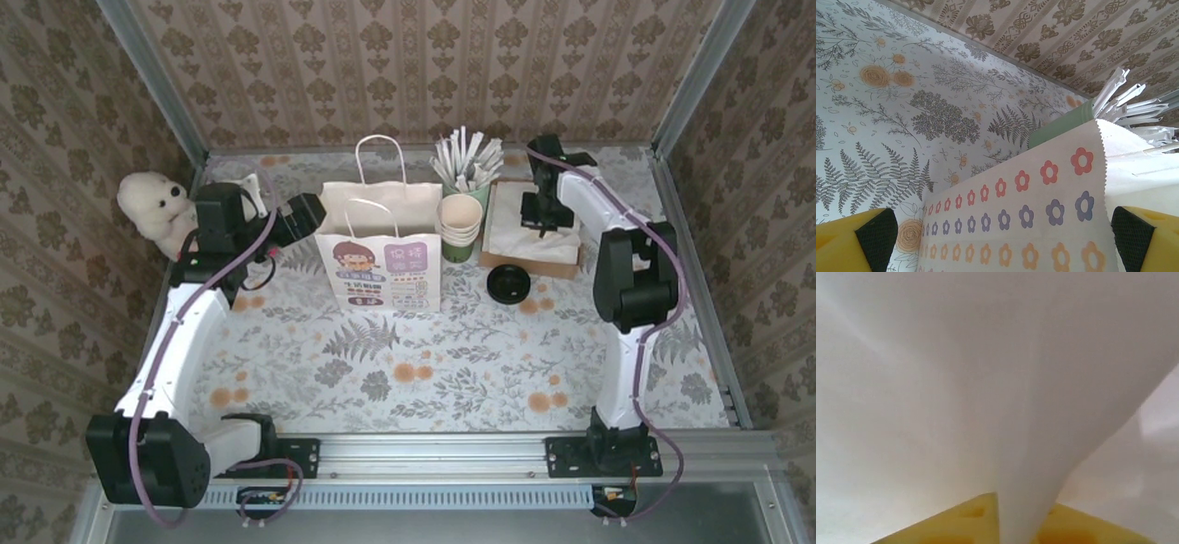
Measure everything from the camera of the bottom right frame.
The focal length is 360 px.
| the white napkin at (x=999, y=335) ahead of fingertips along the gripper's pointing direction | 1.6 in |
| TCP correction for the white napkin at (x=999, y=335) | left: 0.1 in, up: 1.3 in |
